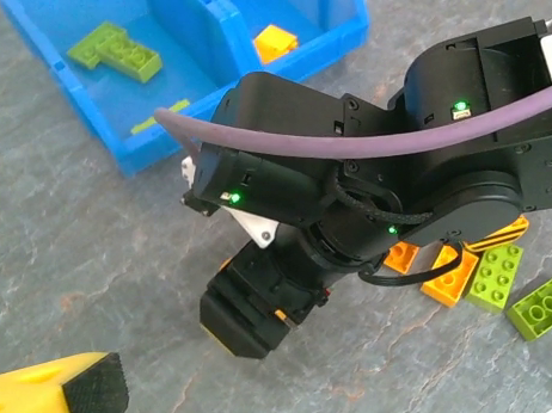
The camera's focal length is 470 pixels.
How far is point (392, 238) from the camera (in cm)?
24.3
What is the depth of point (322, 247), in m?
0.269
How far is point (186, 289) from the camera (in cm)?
41.4
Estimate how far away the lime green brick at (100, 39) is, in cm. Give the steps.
Actual span ≈ 6.3 cm
Opposite edges: (77, 63), (115, 25)
Span in the image = sqrt((115 - 77)^2 + (63 - 25)^2) = 54 px
Distance = focal length * actual span / span in the image = 470 * 6.3 / 54 = 54.8 cm
